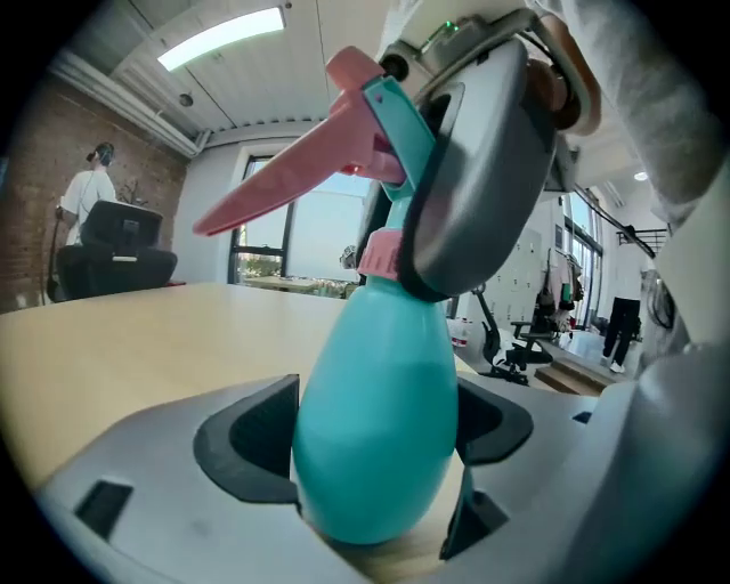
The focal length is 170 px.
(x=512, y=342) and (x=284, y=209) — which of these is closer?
(x=512, y=342)

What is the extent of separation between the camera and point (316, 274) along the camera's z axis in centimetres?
241.7

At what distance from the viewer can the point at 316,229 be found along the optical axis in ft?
7.70

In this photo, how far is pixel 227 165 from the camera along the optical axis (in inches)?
70.26

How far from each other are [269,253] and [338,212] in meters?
1.19

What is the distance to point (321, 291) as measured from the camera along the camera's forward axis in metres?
2.40

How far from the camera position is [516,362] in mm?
1170

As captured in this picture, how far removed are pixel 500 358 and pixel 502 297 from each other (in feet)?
3.10

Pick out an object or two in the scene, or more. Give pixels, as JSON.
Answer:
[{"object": "pink trigger", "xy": [280, 187]}, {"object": "teal bottle", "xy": [375, 378]}, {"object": "pink collar", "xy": [382, 253]}]

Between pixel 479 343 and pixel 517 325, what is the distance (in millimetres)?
547

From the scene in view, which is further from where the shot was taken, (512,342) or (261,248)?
(261,248)

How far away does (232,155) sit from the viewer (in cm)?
176.6

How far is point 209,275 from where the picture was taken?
2010mm

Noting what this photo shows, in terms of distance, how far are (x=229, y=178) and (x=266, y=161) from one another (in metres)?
0.67

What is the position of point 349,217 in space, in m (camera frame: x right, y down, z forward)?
(-0.264, -1.080, 2.376)

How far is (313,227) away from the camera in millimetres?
2336

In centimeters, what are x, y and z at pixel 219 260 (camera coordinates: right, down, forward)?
(-214.6, -45.0, 202.8)
